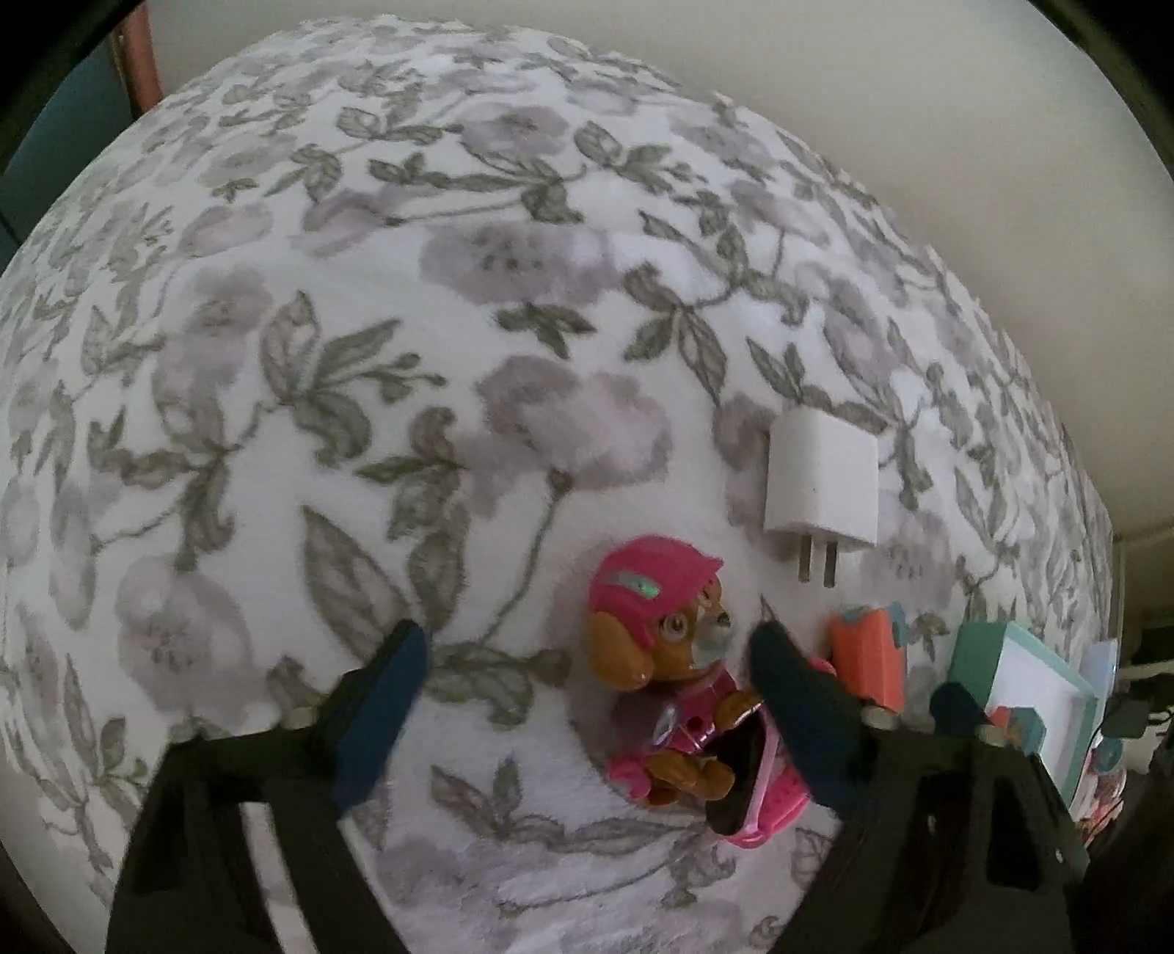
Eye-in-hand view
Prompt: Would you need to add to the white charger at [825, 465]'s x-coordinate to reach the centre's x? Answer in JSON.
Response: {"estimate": "no"}

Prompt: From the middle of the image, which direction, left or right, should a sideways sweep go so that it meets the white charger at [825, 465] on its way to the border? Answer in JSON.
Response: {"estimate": "right"}

